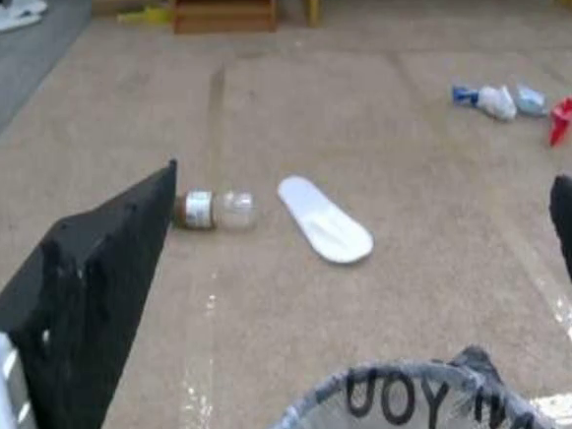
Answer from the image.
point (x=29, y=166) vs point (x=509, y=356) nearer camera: Point (x=509, y=356).
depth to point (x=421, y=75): 1545 mm.
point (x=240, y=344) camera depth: 747 mm.
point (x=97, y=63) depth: 1639 mm.
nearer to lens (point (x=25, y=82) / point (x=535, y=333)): Point (x=535, y=333).
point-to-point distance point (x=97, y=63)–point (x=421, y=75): 1063 mm.
